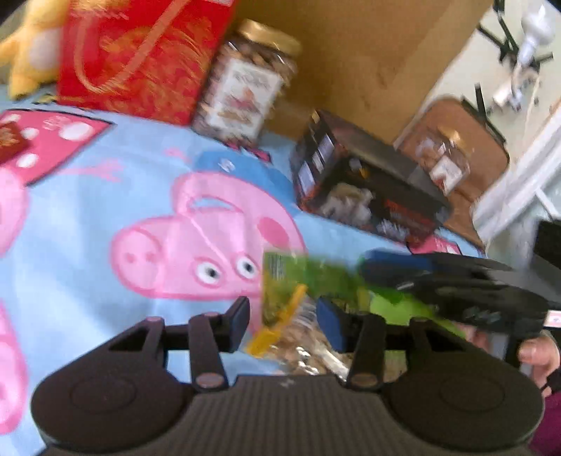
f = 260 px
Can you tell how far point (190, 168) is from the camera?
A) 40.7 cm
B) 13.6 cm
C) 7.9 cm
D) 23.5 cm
D) 23.5 cm
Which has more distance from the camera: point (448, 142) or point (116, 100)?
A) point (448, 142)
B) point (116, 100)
A) point (448, 142)
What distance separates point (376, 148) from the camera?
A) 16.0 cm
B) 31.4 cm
B) 31.4 cm
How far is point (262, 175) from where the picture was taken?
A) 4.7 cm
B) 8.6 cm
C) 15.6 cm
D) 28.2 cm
D) 28.2 cm
